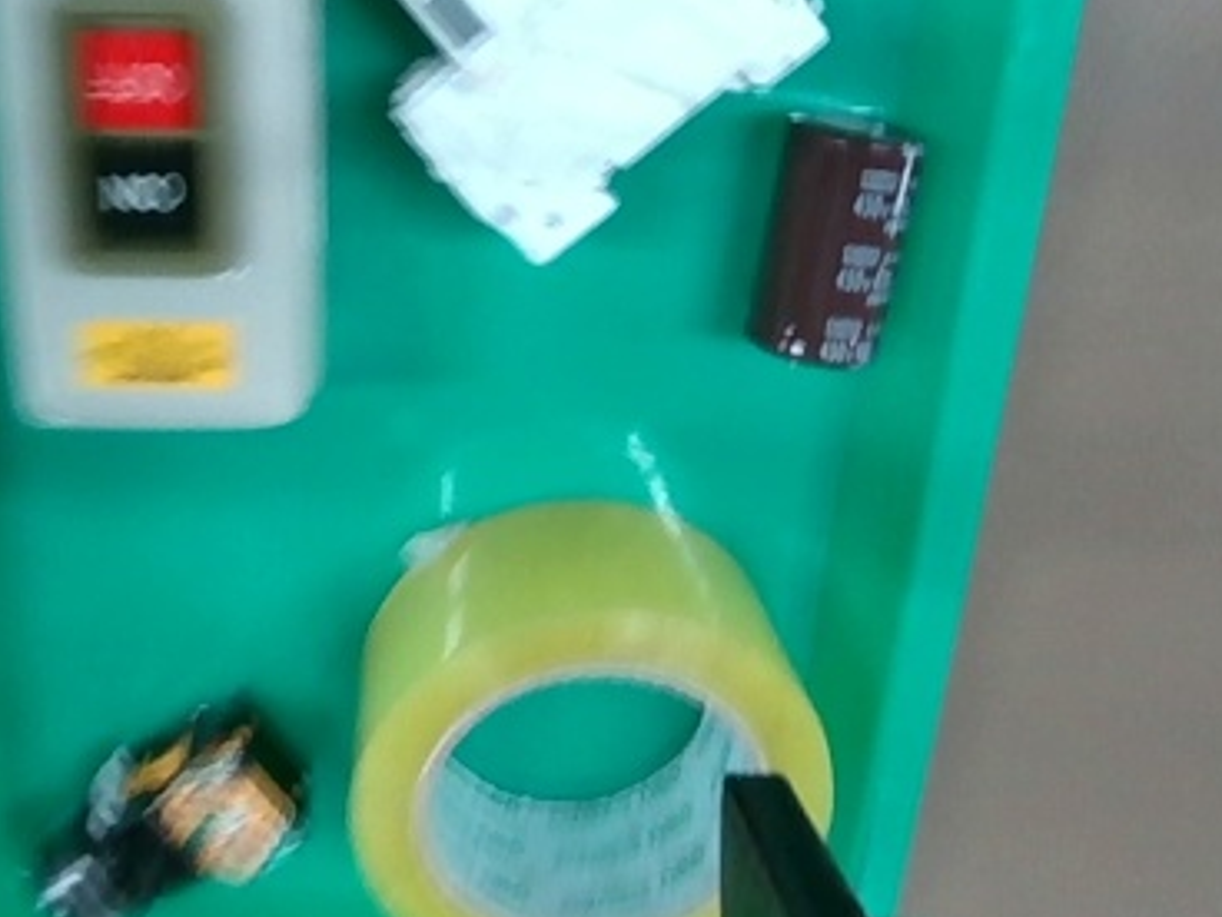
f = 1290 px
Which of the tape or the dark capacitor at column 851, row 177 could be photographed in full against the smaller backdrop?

the dark capacitor

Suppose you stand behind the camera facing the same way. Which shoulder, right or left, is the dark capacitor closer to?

right

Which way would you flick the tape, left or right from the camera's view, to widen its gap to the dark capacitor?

left

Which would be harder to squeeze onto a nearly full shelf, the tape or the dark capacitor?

the tape

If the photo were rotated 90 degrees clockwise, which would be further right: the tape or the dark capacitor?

the dark capacitor

